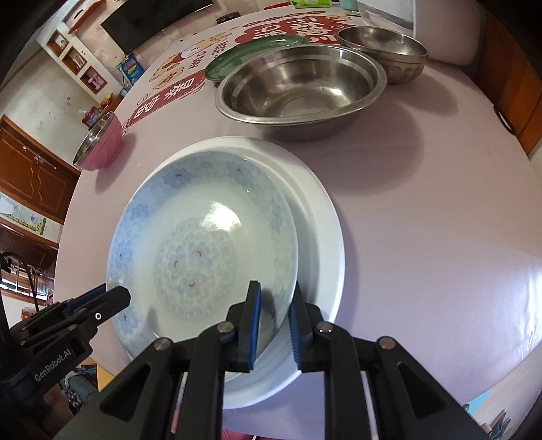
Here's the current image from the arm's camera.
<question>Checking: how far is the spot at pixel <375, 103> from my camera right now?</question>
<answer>16.4 centimetres</answer>
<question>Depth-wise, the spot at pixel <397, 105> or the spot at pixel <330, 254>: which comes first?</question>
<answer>the spot at pixel <330, 254></answer>
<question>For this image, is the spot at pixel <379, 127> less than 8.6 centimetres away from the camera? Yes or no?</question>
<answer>no</answer>
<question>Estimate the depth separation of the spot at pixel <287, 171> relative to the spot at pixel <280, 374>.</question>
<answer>4.3 centimetres</answer>
